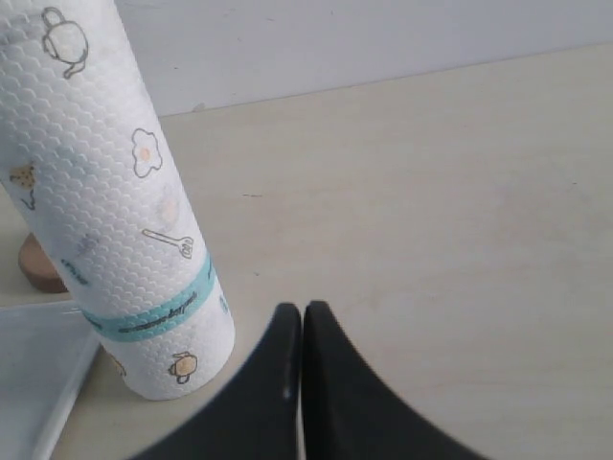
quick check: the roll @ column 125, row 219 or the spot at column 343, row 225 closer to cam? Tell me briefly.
The roll @ column 125, row 219 is nearer.
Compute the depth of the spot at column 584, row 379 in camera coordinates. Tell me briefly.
26.9cm from the camera.
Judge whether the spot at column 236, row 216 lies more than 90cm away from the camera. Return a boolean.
false
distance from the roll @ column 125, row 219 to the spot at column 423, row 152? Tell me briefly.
I'd say 33.5cm.
